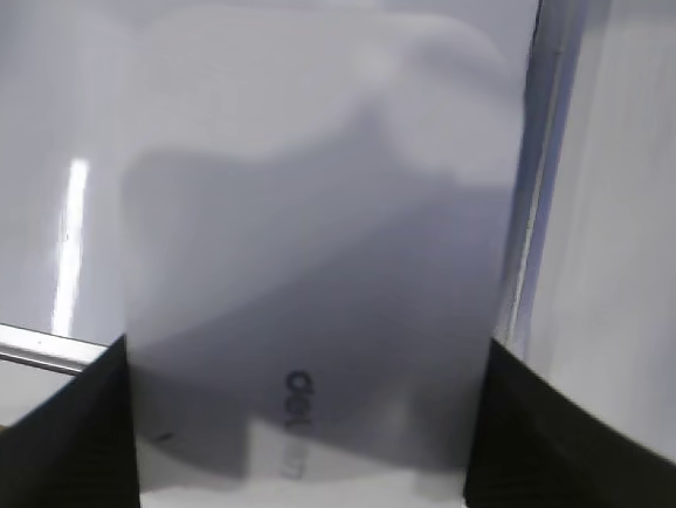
Relative to my fingers, the board at (22,156) is on my left.
You point straight at the eraser at (314,274) after moving 0.002 meters to the right and 0.031 meters up.
From the lens, the board at (22,156) is about 0.309 meters away.
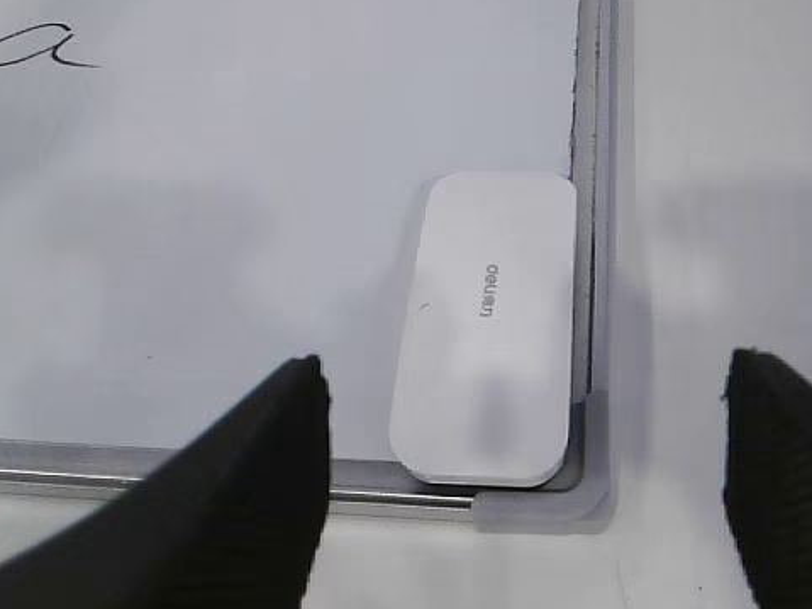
Relative to my fingers, the white eraser at (485,331) is on my left.
From the lens, the white eraser at (485,331) is about 0.326 meters away.
